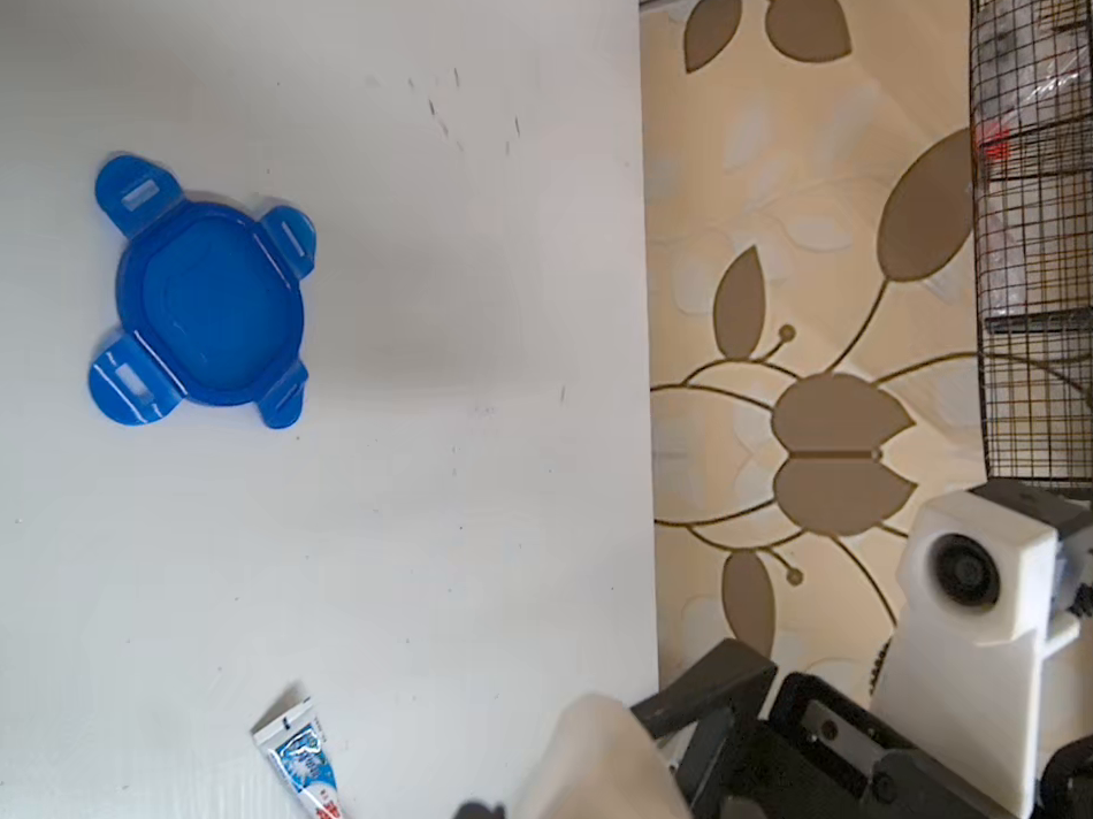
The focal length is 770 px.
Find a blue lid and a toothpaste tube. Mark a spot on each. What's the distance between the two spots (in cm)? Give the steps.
Blue lid: at (211, 305), depth ≈ 34.1 cm
Toothpaste tube: at (287, 736), depth ≈ 37.5 cm
Offset across the image ≈ 19.3 cm
Depth offset = 37.5 − 34.1 = 3.4 cm
Straight-line distance = √(offset across the image² + depth offset²) = √(19.3² + 3.4²) = 19.6 cm
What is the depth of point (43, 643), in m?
0.28
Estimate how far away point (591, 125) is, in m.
0.67
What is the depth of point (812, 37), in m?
0.75
